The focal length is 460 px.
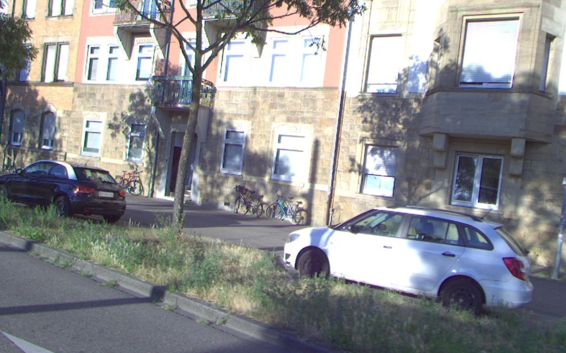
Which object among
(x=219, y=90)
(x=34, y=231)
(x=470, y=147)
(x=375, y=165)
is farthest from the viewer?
(x=219, y=90)

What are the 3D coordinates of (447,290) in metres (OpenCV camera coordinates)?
(2.48, 1.65, 6.84)

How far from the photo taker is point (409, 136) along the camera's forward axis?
1579 cm

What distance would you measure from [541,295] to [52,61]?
25800 millimetres

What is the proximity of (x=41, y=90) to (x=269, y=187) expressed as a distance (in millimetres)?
15566

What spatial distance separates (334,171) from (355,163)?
836mm

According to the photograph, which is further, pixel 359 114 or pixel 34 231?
pixel 359 114

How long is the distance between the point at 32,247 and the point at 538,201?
1333cm

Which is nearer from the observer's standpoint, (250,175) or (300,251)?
(300,251)

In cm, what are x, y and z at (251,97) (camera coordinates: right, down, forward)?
(-126, -311, 1904)

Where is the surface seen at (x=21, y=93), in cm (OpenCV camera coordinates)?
(-1476, -451, 2674)

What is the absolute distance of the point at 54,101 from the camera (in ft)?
82.8

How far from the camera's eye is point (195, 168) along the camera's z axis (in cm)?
2025

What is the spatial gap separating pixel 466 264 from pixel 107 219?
31.1 ft

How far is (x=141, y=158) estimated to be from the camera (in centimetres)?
2183

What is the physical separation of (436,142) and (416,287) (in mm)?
8411

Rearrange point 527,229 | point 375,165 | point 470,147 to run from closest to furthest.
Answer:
point 527,229, point 470,147, point 375,165

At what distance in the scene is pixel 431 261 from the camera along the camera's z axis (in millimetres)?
6915

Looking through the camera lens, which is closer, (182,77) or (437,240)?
(437,240)

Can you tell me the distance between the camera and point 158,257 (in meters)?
7.72

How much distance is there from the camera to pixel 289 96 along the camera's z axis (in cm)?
1823

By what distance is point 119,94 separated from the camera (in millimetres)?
22821

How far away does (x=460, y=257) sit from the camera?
22.1ft
